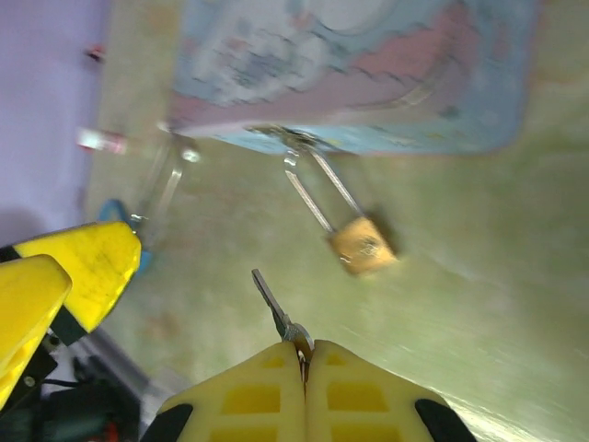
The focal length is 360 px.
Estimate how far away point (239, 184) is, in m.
0.28
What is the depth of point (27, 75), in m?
0.62
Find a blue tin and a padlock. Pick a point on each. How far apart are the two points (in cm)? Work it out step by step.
Blue tin: at (368, 83), depth ≈ 10.9 cm
Padlock: at (362, 247), depth ≈ 17.8 cm
Offset in the image plane ≈ 5.6 cm
Depth offset = 17.8 - 10.9 = 6.9 cm
Total distance = sqrt(offset in the image plane^2 + depth offset^2) = sqrt(5.6^2 + 6.9^2) = 8.9 cm
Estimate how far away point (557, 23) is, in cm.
13.9
